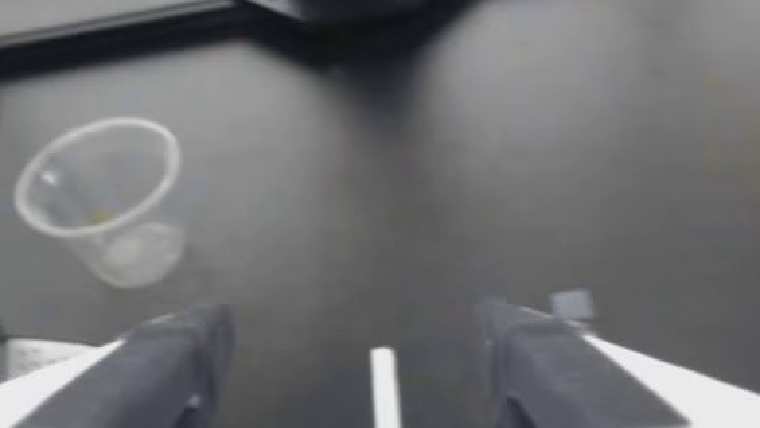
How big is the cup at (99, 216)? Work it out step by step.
True span ≈ 9.3 cm
Edge pixels: (95, 122), (103, 279)
Span in the image = √((103 - 95)² + (279 - 122)²) = 157 px
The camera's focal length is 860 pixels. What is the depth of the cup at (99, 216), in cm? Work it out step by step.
Distance from the camera = focal length · true span / span in the image = 860 · 9.3 / 157 = 50.9 cm
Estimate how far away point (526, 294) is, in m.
0.47
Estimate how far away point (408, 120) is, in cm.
57.1
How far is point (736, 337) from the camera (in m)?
0.43
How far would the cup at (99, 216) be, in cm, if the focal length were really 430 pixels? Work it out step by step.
Distance from the camera = focal length · true span / span in the image = 430 · 9.3 / 157 = 25.5 cm
